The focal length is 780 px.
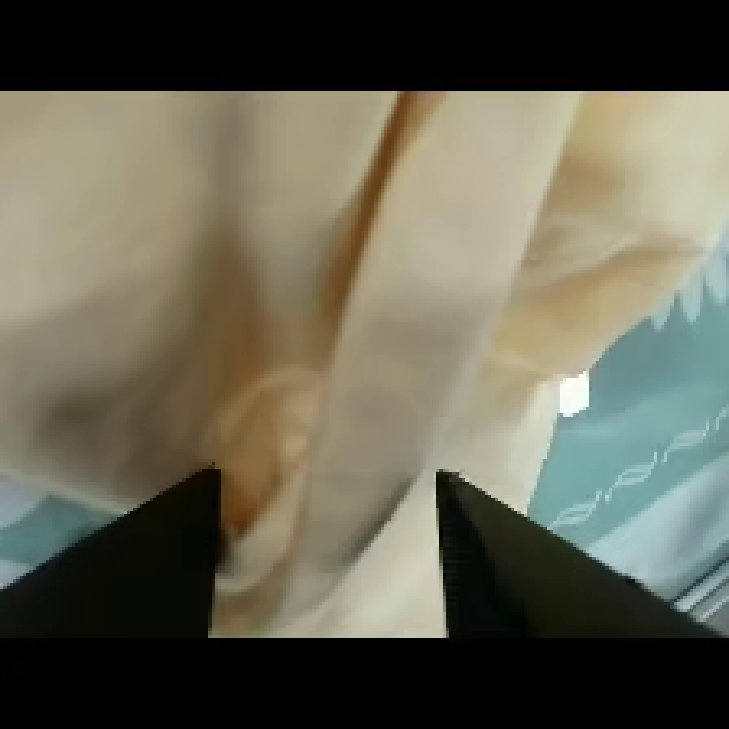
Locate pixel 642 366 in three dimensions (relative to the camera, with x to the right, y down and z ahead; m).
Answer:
(0.123, -0.004, 0.318)

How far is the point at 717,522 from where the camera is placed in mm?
358

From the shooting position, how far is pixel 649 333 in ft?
1.039

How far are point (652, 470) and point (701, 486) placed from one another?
0.035 m

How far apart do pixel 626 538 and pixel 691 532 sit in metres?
0.043

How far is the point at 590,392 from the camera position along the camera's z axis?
30.4cm

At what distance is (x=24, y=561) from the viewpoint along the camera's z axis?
7.51 inches

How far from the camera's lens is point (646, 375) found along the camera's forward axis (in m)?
0.320

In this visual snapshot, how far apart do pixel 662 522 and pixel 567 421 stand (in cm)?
8.0

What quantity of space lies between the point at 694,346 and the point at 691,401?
0.024 m

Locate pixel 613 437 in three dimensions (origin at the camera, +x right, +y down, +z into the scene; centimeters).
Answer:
(11.0, 2.4, 31.5)

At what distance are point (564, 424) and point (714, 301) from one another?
98 millimetres

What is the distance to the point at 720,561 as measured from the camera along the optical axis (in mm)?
365

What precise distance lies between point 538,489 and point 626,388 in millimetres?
58

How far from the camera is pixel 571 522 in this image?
309 mm

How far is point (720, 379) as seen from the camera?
34.3 cm

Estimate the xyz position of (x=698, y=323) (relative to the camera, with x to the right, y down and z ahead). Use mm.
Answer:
(152, -23, 332)

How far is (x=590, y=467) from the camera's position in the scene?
31.1cm
